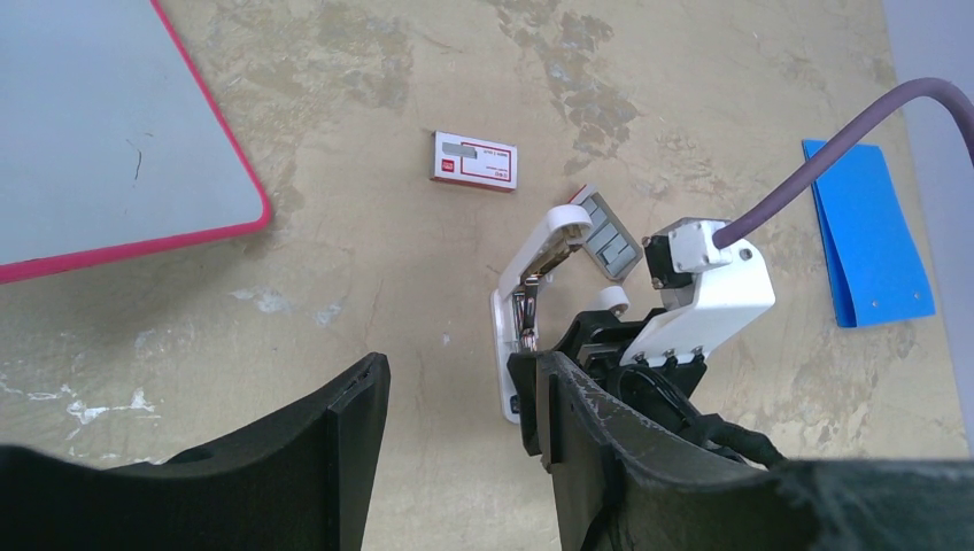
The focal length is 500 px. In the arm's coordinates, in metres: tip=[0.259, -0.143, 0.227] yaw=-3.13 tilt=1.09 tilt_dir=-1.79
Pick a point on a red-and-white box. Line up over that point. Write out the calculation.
Red-and-white box: at (474, 163)
Spot straight below the gripper: (359, 376)
Gap right in the image ≈ 0.075 m
Gap up in the image ≈ 0.163 m
Image right, in the arm's axes = (cos(yaw), sin(yaw)) = (cos(-3.13), sin(-3.13)) = (-1.000, -0.012)
Image up, in the arm's axes = (-sin(yaw), cos(yaw)) = (0.012, -1.000)
Move = gap right * image right + gap up * image up = 0.075 * (-1.000, -0.012) + 0.163 * (0.012, -1.000) = (-0.073, -0.164) m
Target = tip + move = (0.259, -0.143) + (-0.073, -0.164) = (0.186, -0.307) m
Distance to move = sqrt((-0.073)^2 + (-0.164)^2) = 0.180 m
Lined up before moving (within 0.02 m)? 0.180 >= 0.02, so no
